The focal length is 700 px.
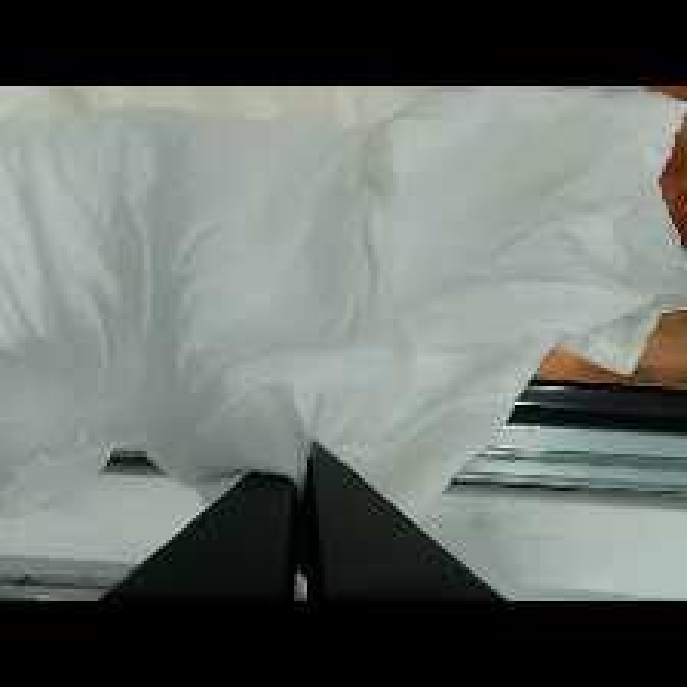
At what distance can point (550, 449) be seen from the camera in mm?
421

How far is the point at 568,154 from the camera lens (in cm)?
35.6

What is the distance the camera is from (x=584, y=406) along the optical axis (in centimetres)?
41.2

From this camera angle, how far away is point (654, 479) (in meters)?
0.424

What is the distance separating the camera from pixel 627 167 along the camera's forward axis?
0.356 m

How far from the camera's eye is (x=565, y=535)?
1.427ft

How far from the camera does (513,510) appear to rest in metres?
0.432

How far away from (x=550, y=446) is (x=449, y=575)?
0.981 ft

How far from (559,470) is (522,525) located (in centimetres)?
4.1

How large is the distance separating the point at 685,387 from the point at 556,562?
130 mm

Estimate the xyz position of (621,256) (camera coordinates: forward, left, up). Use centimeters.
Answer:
(36.6, -16.7, 6.3)

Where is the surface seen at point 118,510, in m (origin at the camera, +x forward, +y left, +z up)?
(0.445, 0.114, -0.084)

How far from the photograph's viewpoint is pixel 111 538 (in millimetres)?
451

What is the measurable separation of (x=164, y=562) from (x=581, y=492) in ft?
1.116

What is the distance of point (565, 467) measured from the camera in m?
0.424

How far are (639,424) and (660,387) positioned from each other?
0.080ft

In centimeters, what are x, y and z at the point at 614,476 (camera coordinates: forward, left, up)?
(42.4, -19.0, -5.9)
